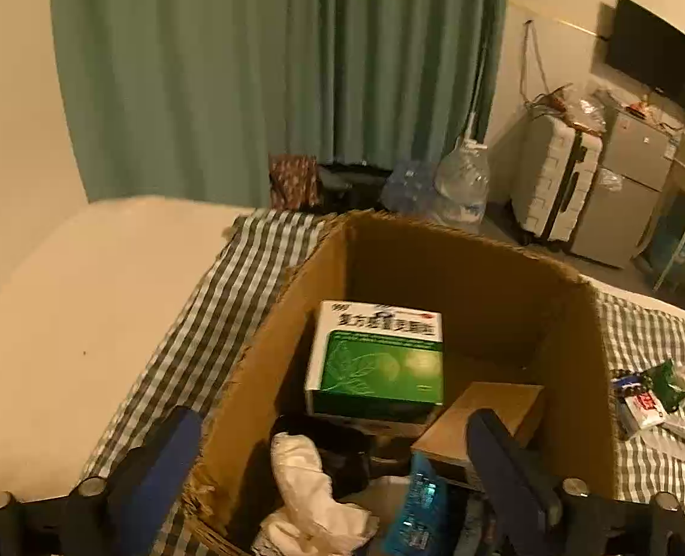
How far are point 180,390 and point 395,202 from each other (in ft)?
4.722

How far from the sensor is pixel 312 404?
23.9cm

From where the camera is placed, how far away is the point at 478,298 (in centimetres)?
31.3

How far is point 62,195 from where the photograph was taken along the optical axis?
49.8 cm

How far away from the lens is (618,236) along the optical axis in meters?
1.502

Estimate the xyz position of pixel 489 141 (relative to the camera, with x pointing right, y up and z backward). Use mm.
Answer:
(806, 764, -1815)

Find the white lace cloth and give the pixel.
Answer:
[314,506]

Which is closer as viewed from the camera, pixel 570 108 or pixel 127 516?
pixel 127 516

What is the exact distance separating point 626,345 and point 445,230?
0.356 metres

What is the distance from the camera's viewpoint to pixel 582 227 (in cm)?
155.1

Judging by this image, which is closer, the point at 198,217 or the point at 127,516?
the point at 127,516

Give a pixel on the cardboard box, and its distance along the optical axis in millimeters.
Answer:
(467, 272), 304 millimeters

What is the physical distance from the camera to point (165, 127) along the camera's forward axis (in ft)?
2.576

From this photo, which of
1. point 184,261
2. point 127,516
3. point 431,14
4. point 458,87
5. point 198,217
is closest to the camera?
point 127,516

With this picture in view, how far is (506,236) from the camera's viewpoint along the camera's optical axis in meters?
1.724

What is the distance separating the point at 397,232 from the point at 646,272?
2.190 metres

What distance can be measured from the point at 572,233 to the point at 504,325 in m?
1.661

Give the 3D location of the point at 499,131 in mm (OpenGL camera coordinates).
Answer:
(849, 809, -1765)

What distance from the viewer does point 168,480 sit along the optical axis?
76mm

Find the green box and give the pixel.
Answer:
(377, 365)
